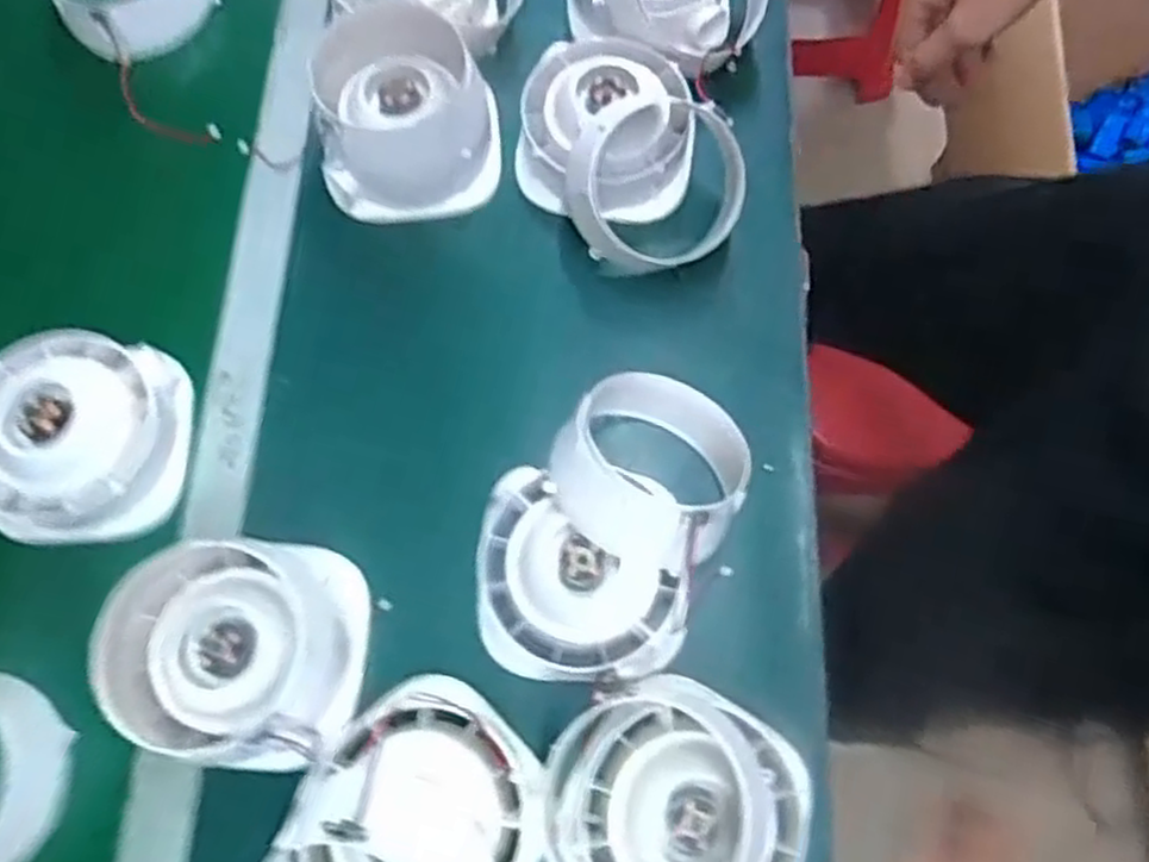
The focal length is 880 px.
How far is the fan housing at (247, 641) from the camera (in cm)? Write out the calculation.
Opposite edges: (87, 654), (368, 654)
Physical size ≈ 17.2 cm
Size in the image = 368 - 87 = 281 px
Distance = focal length * physical size / size in the image = 880 * 17.2 / 281 = 53.9 cm
